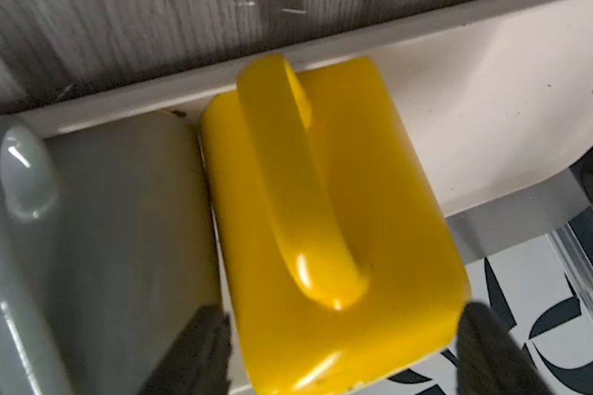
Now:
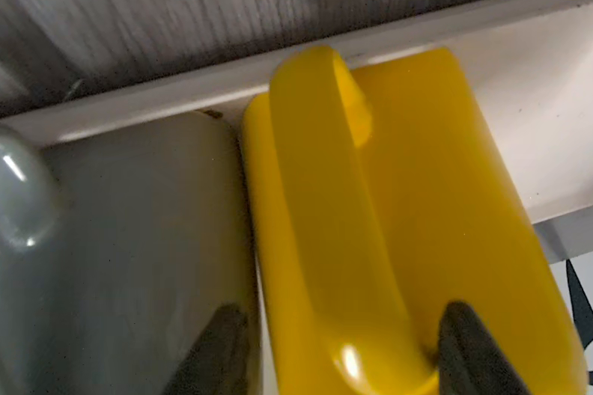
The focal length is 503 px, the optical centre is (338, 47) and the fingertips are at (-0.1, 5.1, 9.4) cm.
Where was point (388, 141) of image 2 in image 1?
[324, 129]
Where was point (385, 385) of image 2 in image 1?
[326, 287]
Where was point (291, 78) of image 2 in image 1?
[255, 76]
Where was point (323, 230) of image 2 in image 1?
[277, 182]
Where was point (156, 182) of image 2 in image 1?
[136, 167]
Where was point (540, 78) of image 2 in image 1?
[444, 83]
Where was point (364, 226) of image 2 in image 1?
[307, 177]
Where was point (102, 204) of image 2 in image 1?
[89, 188]
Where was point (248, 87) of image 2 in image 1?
[213, 87]
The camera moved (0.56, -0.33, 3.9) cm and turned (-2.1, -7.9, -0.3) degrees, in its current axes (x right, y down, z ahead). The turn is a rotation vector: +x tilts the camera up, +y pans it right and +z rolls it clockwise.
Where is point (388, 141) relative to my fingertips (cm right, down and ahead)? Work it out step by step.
Match in image 1: (324, 129)
Lens distortion: small
Corrected for the turn = (324, 129) rotated by (2.1, 7.9, 0.3) degrees = (393, 111)
Parallax in y = 111 - 141 = -30 px
Pixels from centre = 111 - 47 = 64 px
Depth = (focal length * move down - pixels from centre * move ahead) / parallax = (503 * (-0.33) - 64 * 3.9) / (-30) = (-165.99 - 249.6) / (-30) = -415.59 / (-30) = 13.9 cm
Right of the camera: about 1.4 cm
Down from the camera: about 2.4 cm
From the fingertips = (right, down, depth) - fingertips = (1.4, 2.4, 13.9) - (-0.1, 5.1, 9.4) = (1.5, -2.7, 4.5) cm
If I closed now, would that point be between the fingertips? no
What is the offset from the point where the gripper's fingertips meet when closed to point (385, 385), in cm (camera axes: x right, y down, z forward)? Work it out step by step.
Match in image 1: (326, 287)
Lens distortion: small
Corrected for the turn = (326, 287) rotated by (2.1, 7.9, 0.3) degrees = (394, 266)
Parallax in y = 266 - 385 = -119 px
Pixels from centre = 266 - 47 = 219 px
Depth = (focal length * move down - pixels from centre * move ahead) / parallax = (503 * (-0.33) - 219 * 3.9) / (-119) = (-165.99 - 854.1) / (-119) = -1020.09 / (-119) = 8.6 cm
Right of the camera: about 0.8 cm
Down from the camera: about 5.4 cm
From the fingertips = (right, down, depth) - fingertips = (0.8, 5.4, 8.6) - (-0.1, 5.1, 9.4) = (0.9, 0.3, -0.8) cm
If I closed now, would that point be between the fingertips? yes
